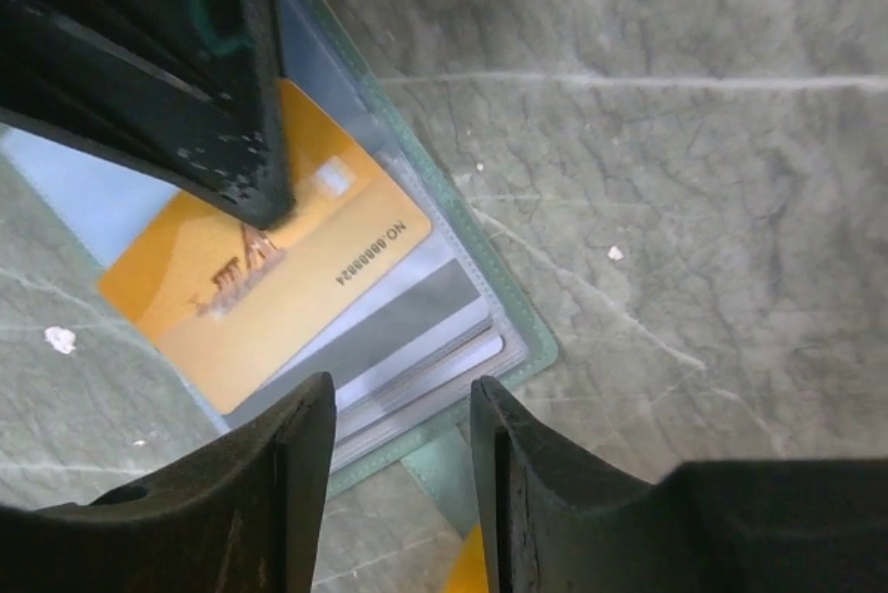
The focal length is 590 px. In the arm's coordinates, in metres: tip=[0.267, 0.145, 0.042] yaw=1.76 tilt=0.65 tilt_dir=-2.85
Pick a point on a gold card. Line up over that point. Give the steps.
Gold card: at (229, 296)
Going straight down, the gripper lands at: (418, 355)
Error right in the picture ≈ -0.054 m
Error up in the picture ≈ 0.017 m
Picture right, in the arm's axes = (cos(yaw), sin(yaw)) = (cos(1.76), sin(1.76)) = (-0.188, 0.982)
Picture up, in the arm's axes = (-sin(yaw), cos(yaw)) = (-0.982, -0.188)
Move = error right × picture right + error up × picture up = -0.054 × (-0.188, 0.982) + 0.017 × (-0.982, -0.188) = (-0.007, -0.056) m
New position = tip + move = (0.267, 0.145) + (-0.007, -0.056) = (0.260, 0.089) m
Distance to move = √((-0.007)² + (-0.056)²) = 0.056 m
Lined up to begin with (within 0.02 m)? 0.056 ≥ 0.02, so no
